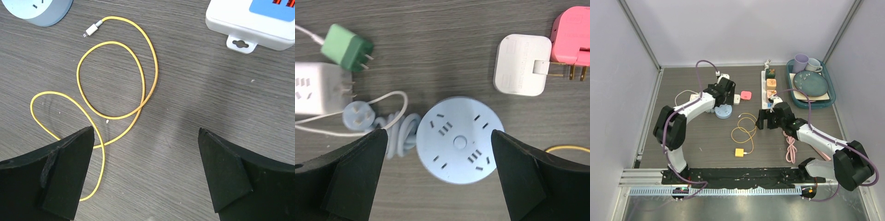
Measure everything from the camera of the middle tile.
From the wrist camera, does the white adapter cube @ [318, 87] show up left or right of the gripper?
left

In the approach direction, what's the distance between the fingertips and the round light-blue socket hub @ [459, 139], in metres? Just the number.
0.023

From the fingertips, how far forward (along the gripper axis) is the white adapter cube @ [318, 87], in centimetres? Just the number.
5.8

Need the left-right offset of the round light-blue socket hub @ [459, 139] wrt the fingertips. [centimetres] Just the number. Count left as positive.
-2.2

